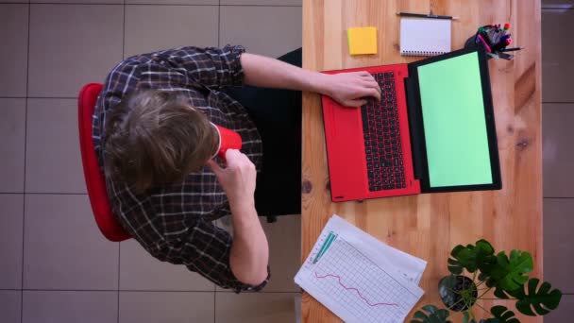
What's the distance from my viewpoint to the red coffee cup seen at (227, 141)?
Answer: about 139 cm
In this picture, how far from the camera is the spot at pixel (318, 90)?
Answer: about 157 cm
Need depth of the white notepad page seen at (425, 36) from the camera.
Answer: about 161 cm
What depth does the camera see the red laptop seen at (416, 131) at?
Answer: about 157 cm
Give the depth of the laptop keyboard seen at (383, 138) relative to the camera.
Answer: about 157 cm
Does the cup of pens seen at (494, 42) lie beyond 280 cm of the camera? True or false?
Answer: false
